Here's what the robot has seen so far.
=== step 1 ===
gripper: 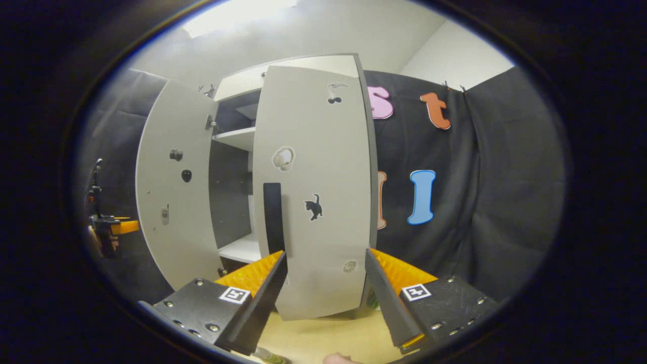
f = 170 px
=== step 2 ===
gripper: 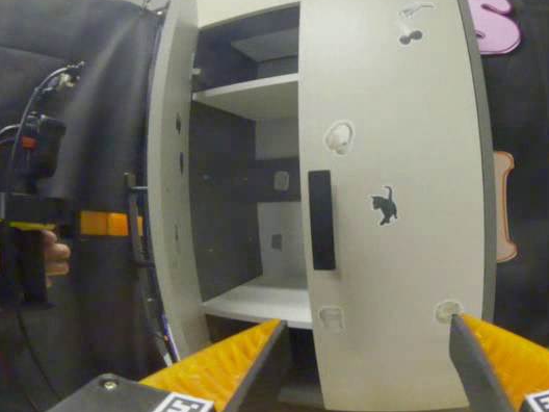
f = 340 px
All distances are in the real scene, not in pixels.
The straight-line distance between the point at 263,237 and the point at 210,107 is 378mm.
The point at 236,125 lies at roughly 723mm from the camera.
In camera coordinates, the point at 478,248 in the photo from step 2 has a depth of 384mm.
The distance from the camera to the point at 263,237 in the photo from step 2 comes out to 830mm.
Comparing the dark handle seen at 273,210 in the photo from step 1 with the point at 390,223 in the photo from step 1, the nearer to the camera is the dark handle seen at 273,210 in the photo from step 1.
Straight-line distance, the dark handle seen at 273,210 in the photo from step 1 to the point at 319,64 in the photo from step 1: 512mm.
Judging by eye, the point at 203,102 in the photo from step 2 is 603mm from the camera.
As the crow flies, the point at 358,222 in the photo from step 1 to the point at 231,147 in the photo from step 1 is 532mm.
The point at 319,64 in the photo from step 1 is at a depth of 384mm.
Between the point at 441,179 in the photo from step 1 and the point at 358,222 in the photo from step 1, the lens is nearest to the point at 358,222 in the photo from step 1.
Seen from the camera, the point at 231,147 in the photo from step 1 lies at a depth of 529mm.
